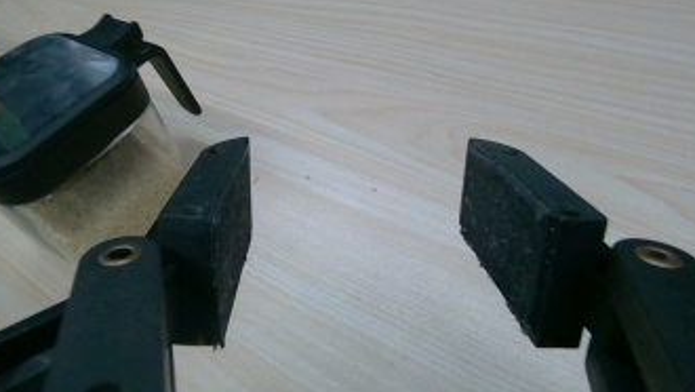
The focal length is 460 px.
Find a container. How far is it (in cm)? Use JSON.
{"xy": [38, 128], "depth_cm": 16.5}
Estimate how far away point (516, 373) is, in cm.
16.5
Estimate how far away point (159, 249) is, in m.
0.068
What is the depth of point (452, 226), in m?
0.211
